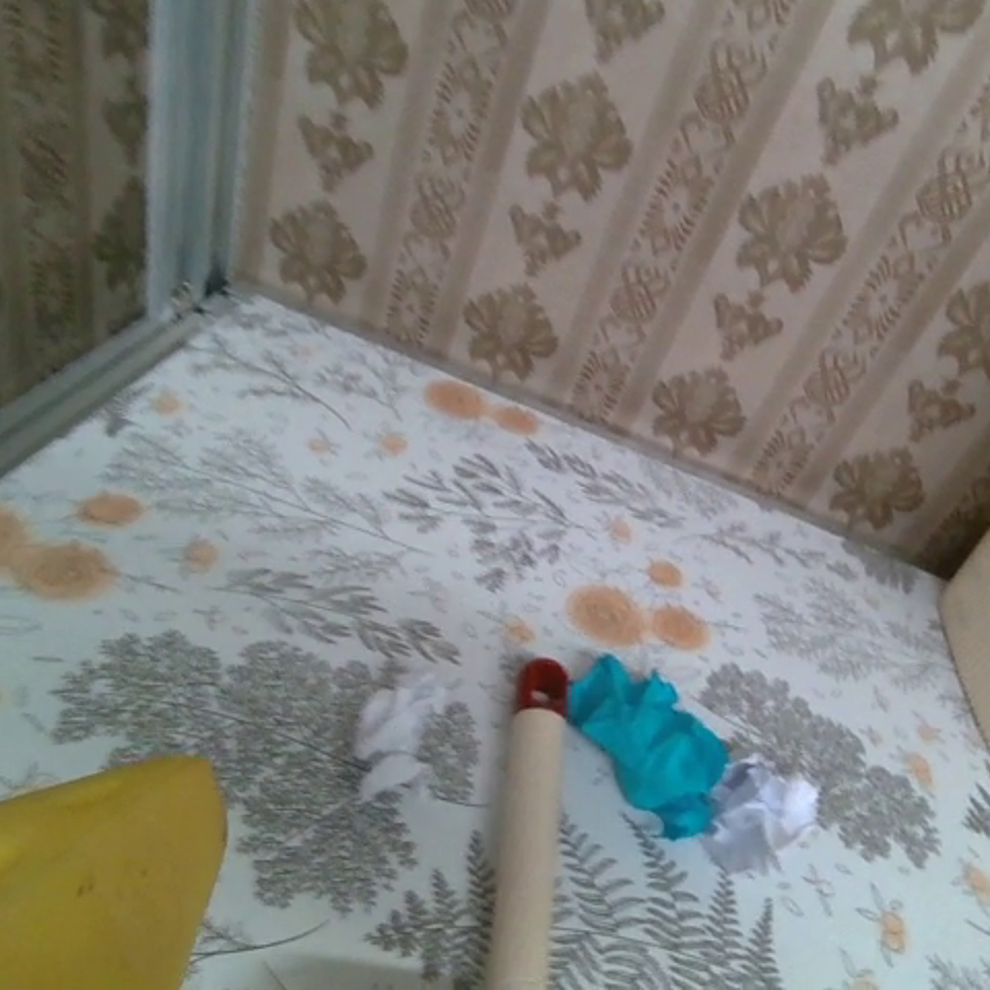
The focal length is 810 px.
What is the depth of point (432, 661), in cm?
35.7
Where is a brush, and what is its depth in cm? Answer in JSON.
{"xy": [524, 850], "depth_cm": 29.3}
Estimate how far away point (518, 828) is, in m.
0.30
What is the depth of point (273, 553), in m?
0.37
